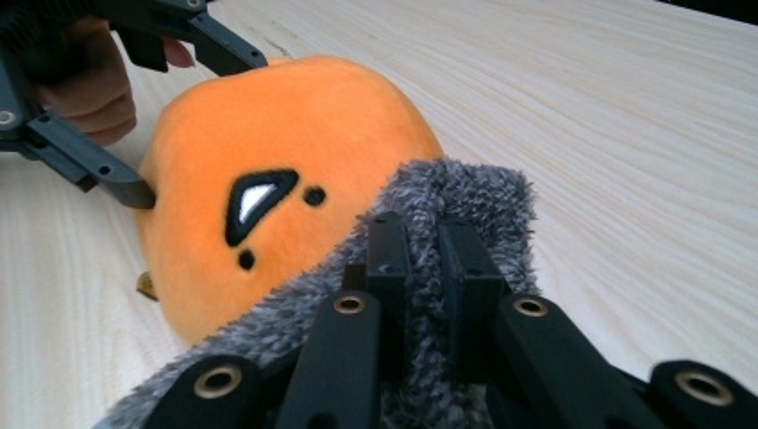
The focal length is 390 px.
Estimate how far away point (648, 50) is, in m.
0.328
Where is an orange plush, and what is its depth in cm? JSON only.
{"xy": [286, 161], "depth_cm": 13.2}
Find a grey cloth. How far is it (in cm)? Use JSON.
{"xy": [465, 202], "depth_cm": 10.1}
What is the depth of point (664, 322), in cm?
16.9
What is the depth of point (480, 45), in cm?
35.4
